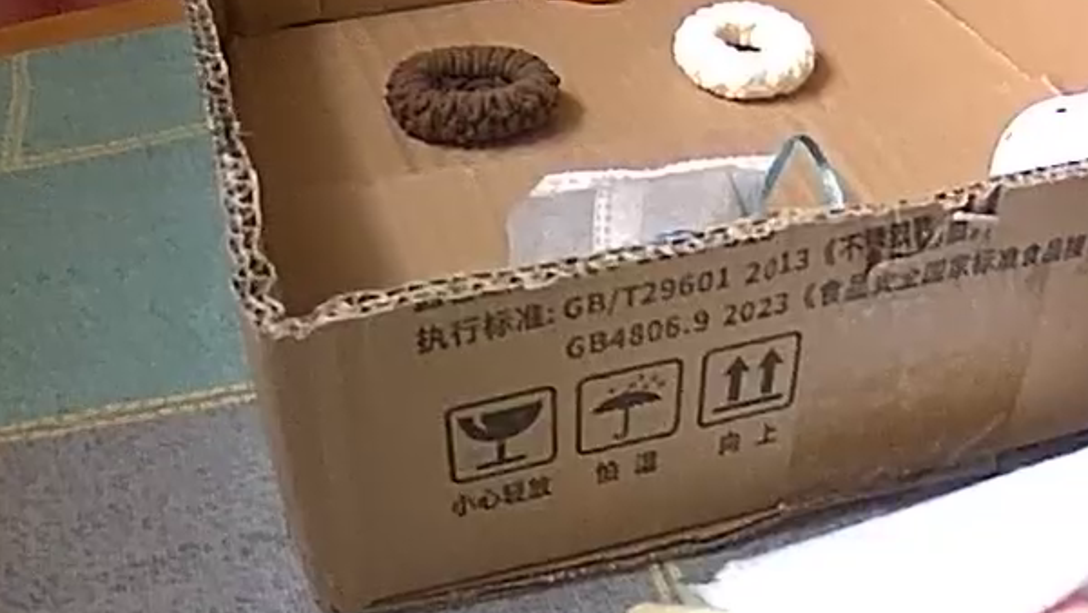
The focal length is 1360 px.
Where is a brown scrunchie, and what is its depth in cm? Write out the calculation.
Position in the image: (474, 93)
Endpoints: (385, 97), (566, 97)
Size in pixels = 566 - 385 = 181 px
Physical size ~ 5.0 cm
Depth = focal length * physical size / size in pixels = 1360 * 5.0 / 181 = 37.6 cm
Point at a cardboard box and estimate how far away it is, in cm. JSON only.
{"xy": [766, 399], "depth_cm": 24.9}
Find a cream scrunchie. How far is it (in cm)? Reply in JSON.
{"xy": [746, 48], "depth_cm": 38.8}
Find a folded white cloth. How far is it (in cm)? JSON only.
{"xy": [987, 523], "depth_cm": 22.9}
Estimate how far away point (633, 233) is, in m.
0.29
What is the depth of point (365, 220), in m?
0.33
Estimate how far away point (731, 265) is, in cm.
22.3
